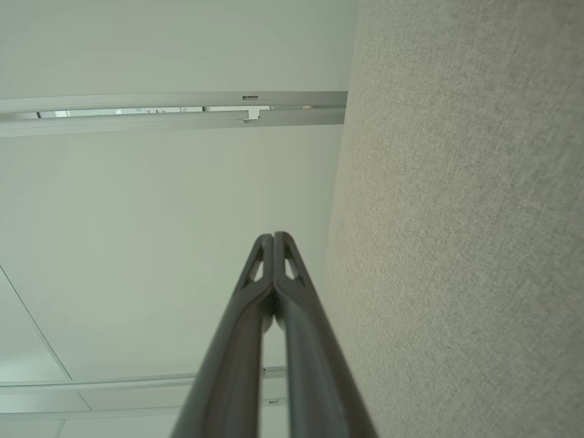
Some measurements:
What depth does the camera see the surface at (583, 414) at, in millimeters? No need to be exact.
125 millimetres.
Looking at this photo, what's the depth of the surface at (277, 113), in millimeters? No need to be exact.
695 millimetres.
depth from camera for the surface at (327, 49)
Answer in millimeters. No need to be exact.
643 millimetres.
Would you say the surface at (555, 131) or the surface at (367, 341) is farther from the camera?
The surface at (367, 341).
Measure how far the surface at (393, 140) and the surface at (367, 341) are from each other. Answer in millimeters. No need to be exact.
209 millimetres.
